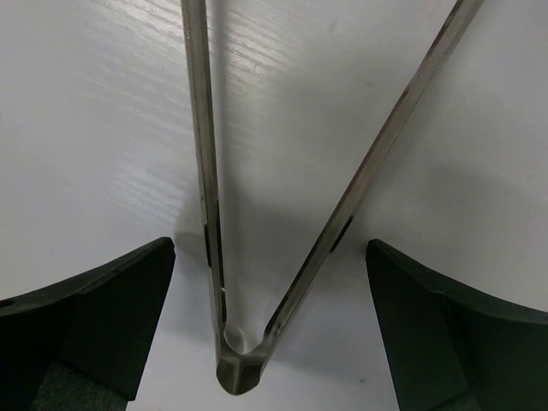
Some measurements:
The camera is separated from the spot at pixel 379,345 by 16.7 centimetres.
The distance between the lens and the spot at pixel 226,88 is 13.2 centimetres.
The estimated depth of the spot at pixel 306,190 from the camera is 14.3 centimetres.
Along the camera's viewing axis, the spot at pixel 394,92 is 12.8 centimetres out.
The camera sees the spot at pixel 11,224 at a depth of 15.7 centimetres.
From where the picture was taken, the spot at pixel 259,251 is about 15.4 centimetres away.
